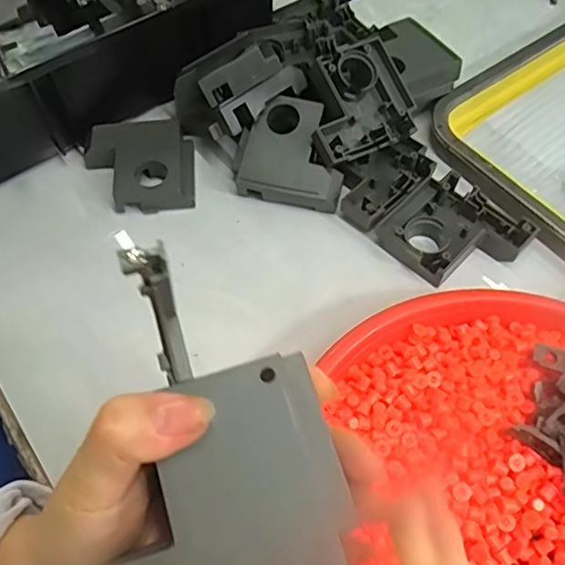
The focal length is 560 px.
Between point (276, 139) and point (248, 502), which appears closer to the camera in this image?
point (248, 502)

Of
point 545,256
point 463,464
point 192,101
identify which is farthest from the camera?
point 192,101

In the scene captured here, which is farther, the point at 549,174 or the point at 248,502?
the point at 549,174

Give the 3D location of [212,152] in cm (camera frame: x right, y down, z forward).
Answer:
(-5.6, -10.4, 44.6)

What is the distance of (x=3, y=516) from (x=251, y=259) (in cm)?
22.6

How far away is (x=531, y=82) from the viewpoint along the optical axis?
0.47 m

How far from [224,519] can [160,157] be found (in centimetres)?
30.4

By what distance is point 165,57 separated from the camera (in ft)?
1.56

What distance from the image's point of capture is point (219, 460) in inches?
6.89

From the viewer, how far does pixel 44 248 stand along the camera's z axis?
1.288ft

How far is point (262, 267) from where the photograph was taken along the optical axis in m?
0.39

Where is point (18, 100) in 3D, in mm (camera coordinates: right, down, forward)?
(-177, -122, 374)

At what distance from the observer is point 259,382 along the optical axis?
0.18m

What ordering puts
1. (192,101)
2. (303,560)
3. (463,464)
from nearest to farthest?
(303,560) < (463,464) < (192,101)

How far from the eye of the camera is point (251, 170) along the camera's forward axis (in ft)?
1.33

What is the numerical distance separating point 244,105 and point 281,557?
12.38 inches

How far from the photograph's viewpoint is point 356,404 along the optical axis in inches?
12.29

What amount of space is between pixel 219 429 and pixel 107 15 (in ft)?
1.07

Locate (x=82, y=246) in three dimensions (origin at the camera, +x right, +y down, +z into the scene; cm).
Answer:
(-14.1, -2.5, 39.1)

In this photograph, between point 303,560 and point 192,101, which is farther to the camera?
point 192,101

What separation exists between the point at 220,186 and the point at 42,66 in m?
0.14

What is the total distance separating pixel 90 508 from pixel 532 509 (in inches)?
8.66

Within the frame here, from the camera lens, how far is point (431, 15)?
1.761ft
